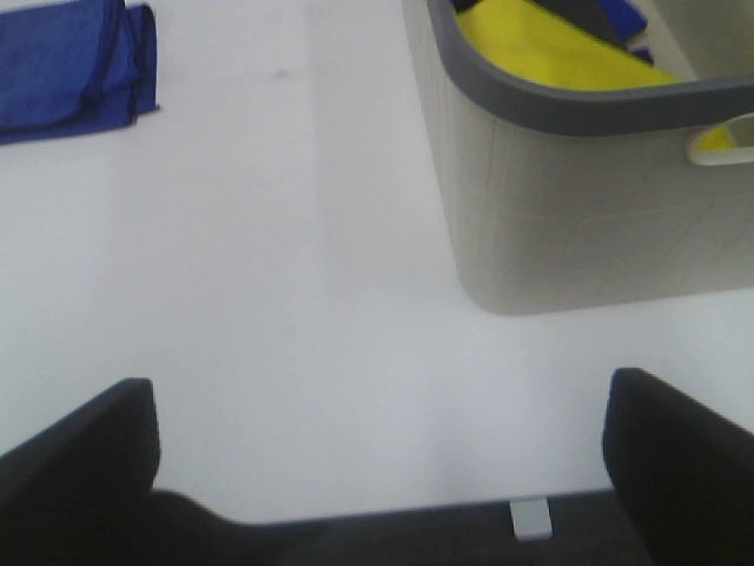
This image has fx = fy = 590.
The range from the camera to the yellow cloth @ (520, 35) is 41.7 cm.
To center on the yellow cloth @ (520, 35), the arm must translate right.
In the gripper frame, the vertical correction needed to align with the yellow cloth @ (520, 35) is 7.2 cm up.
